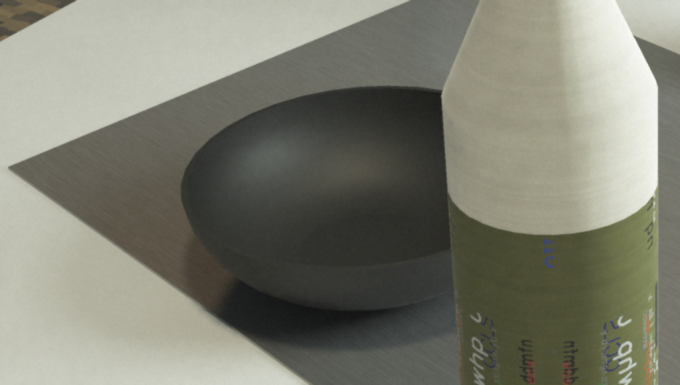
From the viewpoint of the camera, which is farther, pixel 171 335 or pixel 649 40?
pixel 649 40

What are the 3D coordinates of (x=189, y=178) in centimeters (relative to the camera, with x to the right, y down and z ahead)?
(-7.3, -0.7, 91.7)

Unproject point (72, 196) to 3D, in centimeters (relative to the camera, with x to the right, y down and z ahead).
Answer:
(-14.3, 0.2, 101.0)

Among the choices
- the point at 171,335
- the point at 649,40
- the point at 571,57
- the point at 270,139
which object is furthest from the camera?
the point at 649,40

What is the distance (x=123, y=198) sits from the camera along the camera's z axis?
100.4 centimetres

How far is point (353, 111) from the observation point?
98.4cm

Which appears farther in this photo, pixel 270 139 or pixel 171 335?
pixel 270 139

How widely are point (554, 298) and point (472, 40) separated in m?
0.096

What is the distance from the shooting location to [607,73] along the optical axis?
0.639 meters

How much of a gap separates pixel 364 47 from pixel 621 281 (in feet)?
1.588

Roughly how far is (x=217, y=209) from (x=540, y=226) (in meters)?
0.309

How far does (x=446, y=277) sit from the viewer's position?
0.849 meters

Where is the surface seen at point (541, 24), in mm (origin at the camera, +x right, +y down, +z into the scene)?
(67, -56, 633)

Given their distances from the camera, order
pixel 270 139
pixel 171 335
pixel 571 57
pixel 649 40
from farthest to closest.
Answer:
pixel 649 40 → pixel 270 139 → pixel 171 335 → pixel 571 57

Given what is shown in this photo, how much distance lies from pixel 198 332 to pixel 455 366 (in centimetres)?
12.7

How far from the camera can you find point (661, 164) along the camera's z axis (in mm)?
986

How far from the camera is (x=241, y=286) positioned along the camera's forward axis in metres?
0.920

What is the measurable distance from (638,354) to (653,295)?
0.073 ft

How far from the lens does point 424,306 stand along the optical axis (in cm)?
89.2

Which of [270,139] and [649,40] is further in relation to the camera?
[649,40]

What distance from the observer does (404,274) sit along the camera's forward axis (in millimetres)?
836

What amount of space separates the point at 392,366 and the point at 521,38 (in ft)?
0.840

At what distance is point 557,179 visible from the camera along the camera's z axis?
645 millimetres
